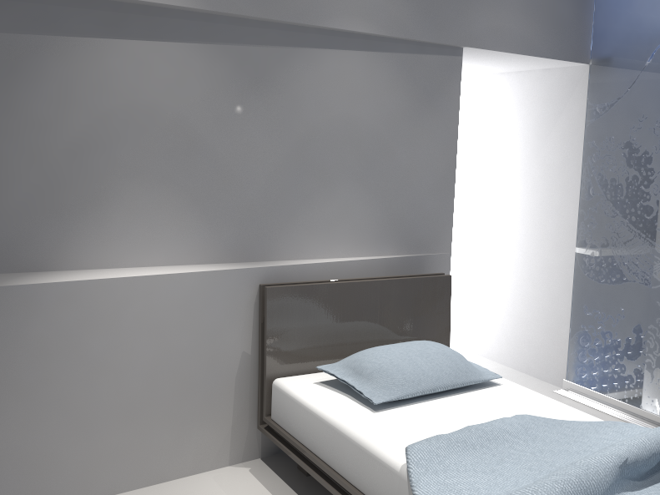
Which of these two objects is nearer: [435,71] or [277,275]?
[277,275]

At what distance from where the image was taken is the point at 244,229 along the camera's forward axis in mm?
3419

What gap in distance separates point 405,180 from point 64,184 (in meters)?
1.67

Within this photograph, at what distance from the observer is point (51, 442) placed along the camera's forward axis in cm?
290

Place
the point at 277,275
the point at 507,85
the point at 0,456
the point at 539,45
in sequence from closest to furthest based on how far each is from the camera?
1. the point at 0,456
2. the point at 277,275
3. the point at 539,45
4. the point at 507,85

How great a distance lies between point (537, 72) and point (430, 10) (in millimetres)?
1313

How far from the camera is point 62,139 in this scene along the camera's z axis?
2.99 m

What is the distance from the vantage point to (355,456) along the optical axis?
267 centimetres

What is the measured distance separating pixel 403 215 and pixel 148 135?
4.52 ft

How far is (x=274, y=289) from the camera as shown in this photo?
3291 mm

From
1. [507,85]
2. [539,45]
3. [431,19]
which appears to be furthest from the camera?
[507,85]

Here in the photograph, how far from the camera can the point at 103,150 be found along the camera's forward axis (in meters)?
3.07

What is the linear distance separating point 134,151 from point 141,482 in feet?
4.53

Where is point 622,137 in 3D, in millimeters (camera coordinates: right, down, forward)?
(1657, -623, 4120)

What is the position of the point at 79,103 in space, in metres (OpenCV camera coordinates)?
(-1.01, -0.58, 3.00)

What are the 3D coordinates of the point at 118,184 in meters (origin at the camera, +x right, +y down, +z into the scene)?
(-0.88, -0.26, 3.12)

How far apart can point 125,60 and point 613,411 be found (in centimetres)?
322

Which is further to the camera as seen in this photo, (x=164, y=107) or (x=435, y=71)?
(x=435, y=71)

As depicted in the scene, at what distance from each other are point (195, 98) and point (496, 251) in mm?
2661

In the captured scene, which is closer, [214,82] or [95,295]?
[95,295]

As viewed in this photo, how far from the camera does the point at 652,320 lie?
3997 mm

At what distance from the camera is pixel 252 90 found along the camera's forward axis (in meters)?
3.34

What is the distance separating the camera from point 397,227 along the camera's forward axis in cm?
383
